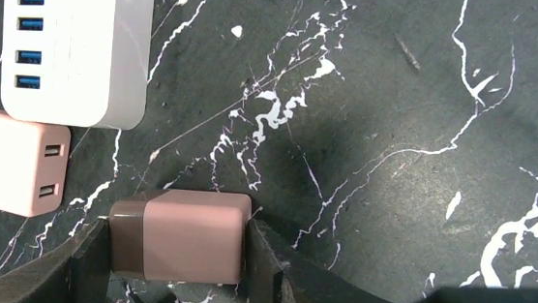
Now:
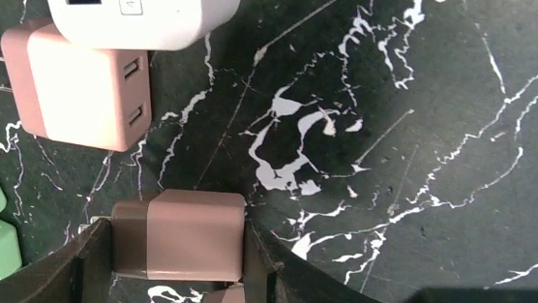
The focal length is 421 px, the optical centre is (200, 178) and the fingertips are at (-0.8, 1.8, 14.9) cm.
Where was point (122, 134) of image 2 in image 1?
[33, 200]
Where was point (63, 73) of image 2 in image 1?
out of view
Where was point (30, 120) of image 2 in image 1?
out of view
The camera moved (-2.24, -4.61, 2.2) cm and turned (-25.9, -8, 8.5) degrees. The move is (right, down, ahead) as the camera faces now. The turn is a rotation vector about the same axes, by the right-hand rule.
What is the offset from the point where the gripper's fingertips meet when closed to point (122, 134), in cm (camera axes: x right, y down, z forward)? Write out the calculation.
In image 1: (33, 200)
Lens distortion: small
With the camera's turn undone = (33, 200) rotated by (25.9, 8, -8.5) degrees = (80, 26)
Disparity in y = 26 − 134 = -108 px
Pixels from centre = 26 − 178 = -152 px
Depth = (focal length × move down − pixels from centre × move ahead) ÷ disparity = (421 × (-4.61) − (-152) × 2.2) ÷ (-108) = (-1940.81 − (-334.4)) ÷ (-108) = -1606.41 ÷ (-108) = 14.9 cm
Right of the camera = (x − centre x) × depth ÷ focal length = (122 − 200) × 14.9 ÷ 421 = -2.8 cm
Down from the camera = (y − centre y) × depth ÷ focal length = (134 − 178) × 14.9 ÷ 421 = -1.6 cm
From the fingertips = (right, down, depth) − fingertips = (-2.8, -1.6, 14.9) − (-0.8, 1.8, 14.9) = (-2.0, -3.4, 0.0) cm
Between the fingers? no
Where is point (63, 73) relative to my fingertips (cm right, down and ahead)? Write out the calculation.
In image 1: out of view, so can't triangulate
Estimated depth ≈ 14.0 cm
Right of the camera = (x − centre x) × depth ÷ focal length = (63 − 200) × 14.0 ÷ 421 = -4.6 cm
Down from the camera = (y − centre y) × depth ÷ focal length = (73 − 178) × 14.0 ÷ 421 = -3.5 cm
From the fingertips = (right, down, depth) − fingertips = (-4.6, -3.5, 14.0) − (-0.8, 1.8, 14.9) = (-3.8, -5.3, -0.9) cm
Between the fingers? no
